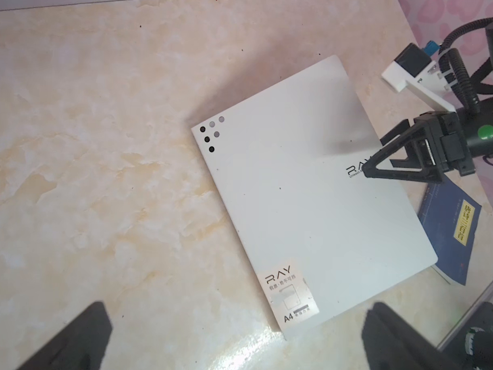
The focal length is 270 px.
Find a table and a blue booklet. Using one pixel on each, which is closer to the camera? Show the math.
Table: pixel (26, 131), depth ≈ 33.0 cm
Blue booklet: pixel (453, 231), depth ≈ 55.3 cm
Depths: 33.0 < 55.3
Closer to the camera: table
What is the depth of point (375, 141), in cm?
38.3
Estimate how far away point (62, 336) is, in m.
0.076
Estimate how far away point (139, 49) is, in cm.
40.6
